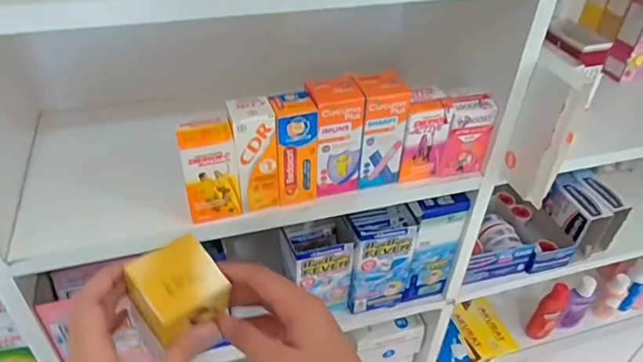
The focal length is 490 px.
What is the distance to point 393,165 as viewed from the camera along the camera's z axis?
0.512 m

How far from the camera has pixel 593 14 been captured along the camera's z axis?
75.3 centimetres

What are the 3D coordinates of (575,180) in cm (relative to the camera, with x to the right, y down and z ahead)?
(38.2, -0.1, 74.2)

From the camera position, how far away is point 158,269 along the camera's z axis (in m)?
0.310

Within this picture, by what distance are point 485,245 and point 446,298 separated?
95mm

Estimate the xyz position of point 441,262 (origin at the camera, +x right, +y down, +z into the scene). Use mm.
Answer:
(156, 106, 641)

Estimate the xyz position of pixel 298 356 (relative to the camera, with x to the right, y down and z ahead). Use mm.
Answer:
(-15, 115, 325)

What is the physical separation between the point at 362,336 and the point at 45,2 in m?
0.581

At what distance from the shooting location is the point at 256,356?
0.325 m

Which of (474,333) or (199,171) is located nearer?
(199,171)

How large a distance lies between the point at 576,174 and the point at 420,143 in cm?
38.2

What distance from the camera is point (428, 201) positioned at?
57.5cm

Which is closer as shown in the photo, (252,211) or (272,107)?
(272,107)

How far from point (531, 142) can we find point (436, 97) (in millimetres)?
105

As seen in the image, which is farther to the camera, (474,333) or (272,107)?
(474,333)

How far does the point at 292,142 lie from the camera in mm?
452

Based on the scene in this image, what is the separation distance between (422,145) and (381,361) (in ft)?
1.372

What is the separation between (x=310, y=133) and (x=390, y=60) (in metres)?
0.294

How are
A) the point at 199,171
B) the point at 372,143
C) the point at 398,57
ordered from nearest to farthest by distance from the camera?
the point at 199,171, the point at 372,143, the point at 398,57

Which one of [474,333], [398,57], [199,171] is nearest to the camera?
[199,171]

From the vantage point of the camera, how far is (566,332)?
2.963 ft

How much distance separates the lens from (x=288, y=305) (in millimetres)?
338

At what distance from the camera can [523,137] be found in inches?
19.74
